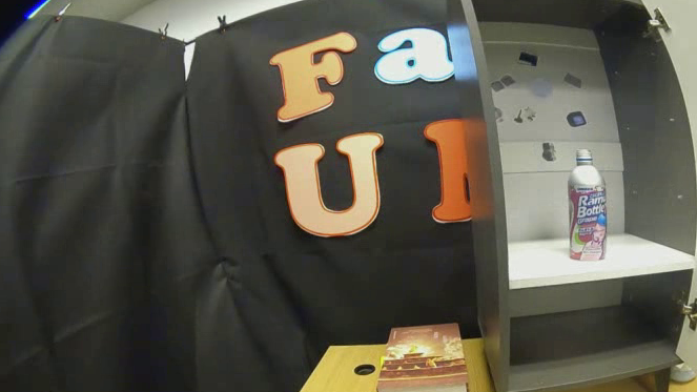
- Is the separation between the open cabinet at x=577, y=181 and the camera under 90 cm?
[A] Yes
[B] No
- [A] Yes
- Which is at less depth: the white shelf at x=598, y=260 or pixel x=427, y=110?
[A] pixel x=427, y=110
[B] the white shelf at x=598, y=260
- [B] the white shelf at x=598, y=260
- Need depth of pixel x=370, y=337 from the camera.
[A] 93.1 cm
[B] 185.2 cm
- [A] 93.1 cm
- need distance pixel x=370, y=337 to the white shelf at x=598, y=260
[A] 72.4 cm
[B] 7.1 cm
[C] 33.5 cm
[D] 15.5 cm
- [A] 72.4 cm
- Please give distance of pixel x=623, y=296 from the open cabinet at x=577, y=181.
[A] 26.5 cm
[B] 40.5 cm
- [B] 40.5 cm
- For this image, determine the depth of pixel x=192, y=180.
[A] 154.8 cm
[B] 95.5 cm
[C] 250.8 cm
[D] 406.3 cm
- [B] 95.5 cm
